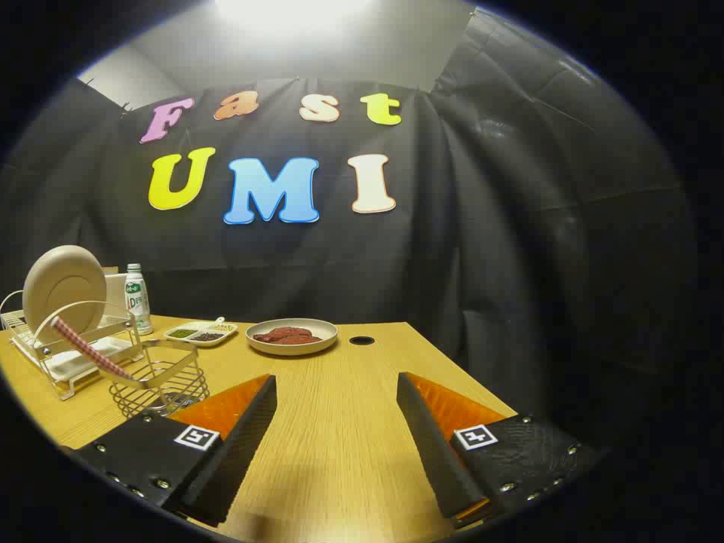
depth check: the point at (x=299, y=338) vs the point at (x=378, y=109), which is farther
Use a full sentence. As for the point at (x=299, y=338) and the point at (x=378, y=109), the farther away is the point at (x=378, y=109).
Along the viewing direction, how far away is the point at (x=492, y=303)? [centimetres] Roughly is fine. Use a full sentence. The distance between the camera and the point at (x=492, y=303) comes out to 71 centimetres.
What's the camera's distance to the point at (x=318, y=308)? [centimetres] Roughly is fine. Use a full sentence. The point at (x=318, y=308) lies at roughly 80 centimetres from the camera.
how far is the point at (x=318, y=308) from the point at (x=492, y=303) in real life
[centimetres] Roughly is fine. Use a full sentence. The real-world distance between the point at (x=492, y=303) and the point at (x=318, y=308) is approximately 57 centimetres.
